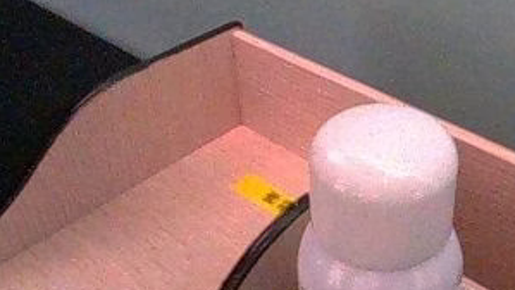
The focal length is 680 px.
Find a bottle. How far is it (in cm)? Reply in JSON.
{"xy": [379, 258], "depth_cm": 15.7}
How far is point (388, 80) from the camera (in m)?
0.407
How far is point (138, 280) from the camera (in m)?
0.266
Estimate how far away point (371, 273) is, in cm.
16.1
